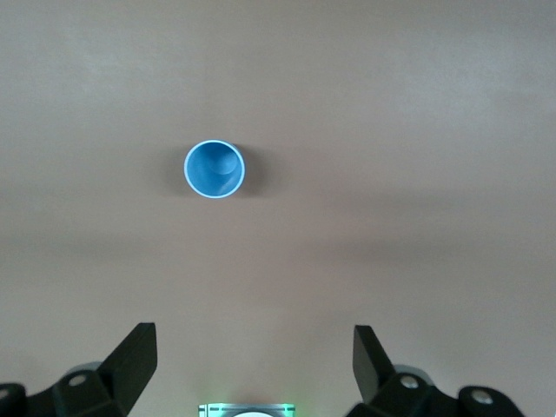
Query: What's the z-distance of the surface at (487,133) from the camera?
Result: 55.7 cm
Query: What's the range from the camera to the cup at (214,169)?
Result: 55.1 cm
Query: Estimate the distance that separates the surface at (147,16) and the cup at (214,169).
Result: 24.2 cm
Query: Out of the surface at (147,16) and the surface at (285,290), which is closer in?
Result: The surface at (147,16)
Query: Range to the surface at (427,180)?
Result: 57.4 cm
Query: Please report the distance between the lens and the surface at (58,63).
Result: 50.0 cm
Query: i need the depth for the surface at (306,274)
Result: 61.1 cm
